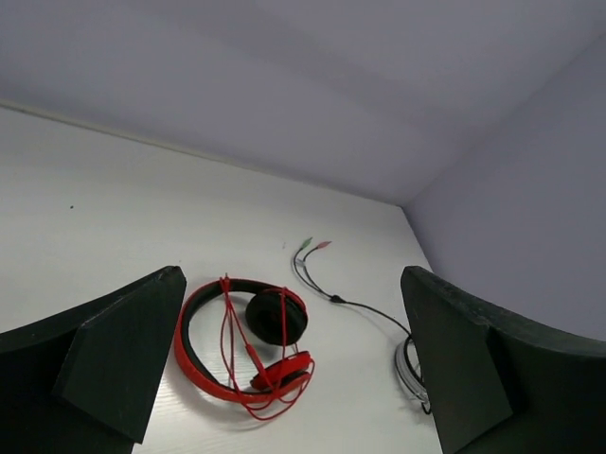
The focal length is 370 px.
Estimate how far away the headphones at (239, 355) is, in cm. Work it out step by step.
Actual span ≈ 16.1 cm
Opposite edges: (218, 397), (276, 286)
Span in pixels = sqrt((276 - 218)^2 + (397 - 286)^2) = 125 px
Depth = focal length * actual span / span in pixels = 370 * 16.1 / 125 = 47.7 cm
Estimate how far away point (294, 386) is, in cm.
47.4
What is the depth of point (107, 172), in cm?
56.8
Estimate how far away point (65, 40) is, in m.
0.500
